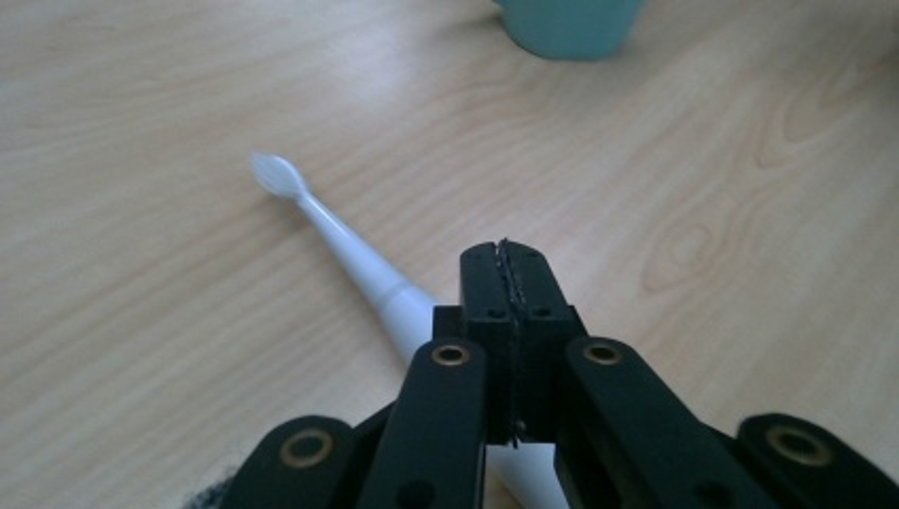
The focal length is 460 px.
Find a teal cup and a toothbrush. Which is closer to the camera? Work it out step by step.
Teal cup: at (562, 28), depth ≈ 23.1 cm
Toothbrush: at (403, 304), depth ≈ 15.8 cm
Compare the depths: 15.8 < 23.1
Closer to the camera: toothbrush
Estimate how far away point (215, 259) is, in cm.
17.4
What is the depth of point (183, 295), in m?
0.165
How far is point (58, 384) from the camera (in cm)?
14.7
